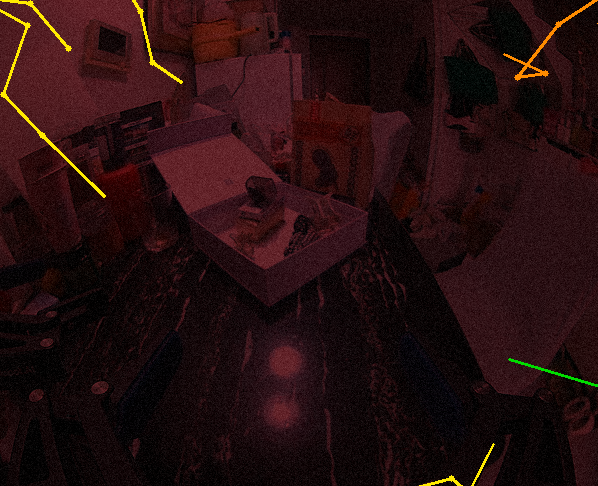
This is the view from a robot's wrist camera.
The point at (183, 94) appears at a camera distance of 0.79 metres.
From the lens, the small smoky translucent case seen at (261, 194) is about 0.45 metres away.
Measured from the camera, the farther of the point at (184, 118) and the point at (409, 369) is the point at (184, 118).
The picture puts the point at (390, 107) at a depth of 2.88 metres.
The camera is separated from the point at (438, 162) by 1.87 metres.
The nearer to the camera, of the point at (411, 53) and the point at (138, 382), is the point at (138, 382).
